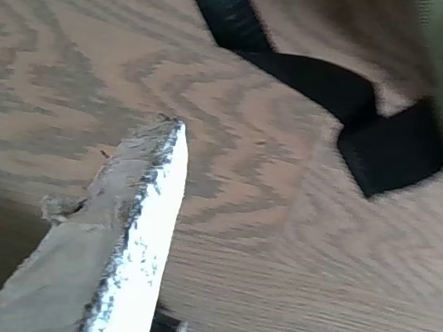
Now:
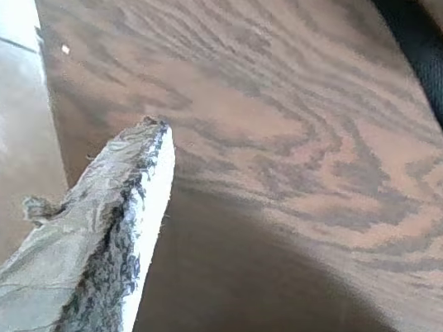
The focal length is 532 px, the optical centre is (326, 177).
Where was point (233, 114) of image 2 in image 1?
out of view
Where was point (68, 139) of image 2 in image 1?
out of view
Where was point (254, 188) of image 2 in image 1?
out of view
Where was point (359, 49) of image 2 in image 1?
out of view
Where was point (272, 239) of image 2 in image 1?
out of view
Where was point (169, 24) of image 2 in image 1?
out of view
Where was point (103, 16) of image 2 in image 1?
out of view
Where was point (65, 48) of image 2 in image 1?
out of view
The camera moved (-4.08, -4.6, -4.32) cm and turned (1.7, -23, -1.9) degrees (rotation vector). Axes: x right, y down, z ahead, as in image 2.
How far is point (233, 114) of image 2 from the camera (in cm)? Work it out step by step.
In image 1: out of view, so can't triangulate
Depth ≈ 39.7 cm
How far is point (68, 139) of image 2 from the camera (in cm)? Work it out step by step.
In image 1: out of view, so can't triangulate
Depth ≈ 50.4 cm
